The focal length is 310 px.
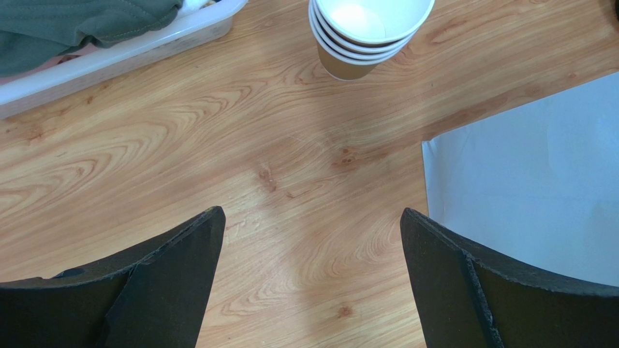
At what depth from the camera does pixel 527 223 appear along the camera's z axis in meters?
0.194

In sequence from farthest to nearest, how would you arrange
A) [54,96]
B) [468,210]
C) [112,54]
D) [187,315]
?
1. [54,96]
2. [468,210]
3. [112,54]
4. [187,315]

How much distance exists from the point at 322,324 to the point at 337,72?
0.885 ft

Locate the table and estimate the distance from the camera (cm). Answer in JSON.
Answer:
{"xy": [146, 160], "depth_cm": 34.1}

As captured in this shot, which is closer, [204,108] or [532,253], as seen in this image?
[532,253]

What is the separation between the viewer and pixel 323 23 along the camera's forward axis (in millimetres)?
226

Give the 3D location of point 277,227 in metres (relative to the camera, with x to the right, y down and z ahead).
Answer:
(-0.040, 0.056, 0.345)

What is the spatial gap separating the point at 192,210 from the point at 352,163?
183 millimetres

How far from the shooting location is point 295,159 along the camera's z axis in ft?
1.137

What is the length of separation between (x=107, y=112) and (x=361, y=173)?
11.30 inches

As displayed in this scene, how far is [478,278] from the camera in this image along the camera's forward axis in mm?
79

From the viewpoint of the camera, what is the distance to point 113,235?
339 millimetres

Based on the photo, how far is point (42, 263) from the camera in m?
0.336

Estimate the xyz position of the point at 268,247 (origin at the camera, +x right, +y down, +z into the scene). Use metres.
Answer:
(-0.050, 0.078, 0.344)

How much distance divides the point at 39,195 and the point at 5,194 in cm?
3.5

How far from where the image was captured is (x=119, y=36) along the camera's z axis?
0.678ft

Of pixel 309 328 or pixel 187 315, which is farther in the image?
pixel 309 328

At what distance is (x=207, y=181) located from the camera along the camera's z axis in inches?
13.50
